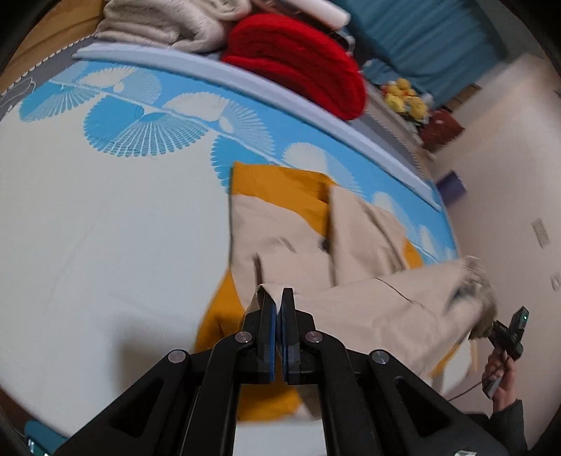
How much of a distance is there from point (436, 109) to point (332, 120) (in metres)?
1.52

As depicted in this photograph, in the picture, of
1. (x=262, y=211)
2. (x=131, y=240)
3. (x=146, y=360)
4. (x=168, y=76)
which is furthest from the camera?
(x=168, y=76)

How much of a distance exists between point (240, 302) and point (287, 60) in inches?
28.32

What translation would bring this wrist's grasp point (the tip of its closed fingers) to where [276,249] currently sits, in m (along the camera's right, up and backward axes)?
(-0.004, 0.019, -0.169)

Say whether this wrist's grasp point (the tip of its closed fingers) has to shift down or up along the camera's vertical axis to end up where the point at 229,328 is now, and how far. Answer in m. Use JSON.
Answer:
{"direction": "down", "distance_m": 0.068}

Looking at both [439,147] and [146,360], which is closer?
[146,360]

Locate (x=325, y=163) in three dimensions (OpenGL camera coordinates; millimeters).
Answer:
(121, 198, -534)

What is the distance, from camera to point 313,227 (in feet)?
1.17

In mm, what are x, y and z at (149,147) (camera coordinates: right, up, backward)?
(-217, 152, -289)

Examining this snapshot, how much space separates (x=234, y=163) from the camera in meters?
0.35

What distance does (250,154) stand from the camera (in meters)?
0.40

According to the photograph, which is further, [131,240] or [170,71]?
[170,71]

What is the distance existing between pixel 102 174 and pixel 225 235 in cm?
21.7

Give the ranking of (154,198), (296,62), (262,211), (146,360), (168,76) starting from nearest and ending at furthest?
(146,360) → (154,198) → (262,211) → (168,76) → (296,62)

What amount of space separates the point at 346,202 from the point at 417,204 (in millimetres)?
692

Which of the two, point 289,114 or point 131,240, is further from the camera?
point 289,114

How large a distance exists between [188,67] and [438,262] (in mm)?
1137

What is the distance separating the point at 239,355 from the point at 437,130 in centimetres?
177.4

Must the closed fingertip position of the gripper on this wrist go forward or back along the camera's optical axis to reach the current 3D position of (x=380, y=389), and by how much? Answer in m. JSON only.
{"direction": "back", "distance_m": 0.082}

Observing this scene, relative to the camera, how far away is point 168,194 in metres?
0.28

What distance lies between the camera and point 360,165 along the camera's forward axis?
0.66 metres

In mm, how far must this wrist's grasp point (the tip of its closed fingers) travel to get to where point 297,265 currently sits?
170

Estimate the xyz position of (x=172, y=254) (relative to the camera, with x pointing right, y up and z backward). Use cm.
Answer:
(-13.5, -2.0, -24.7)

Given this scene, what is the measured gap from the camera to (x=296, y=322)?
8.6 centimetres

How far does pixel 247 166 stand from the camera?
353mm

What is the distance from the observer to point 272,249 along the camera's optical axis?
0.975 feet

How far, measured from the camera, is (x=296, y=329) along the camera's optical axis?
0.08 metres
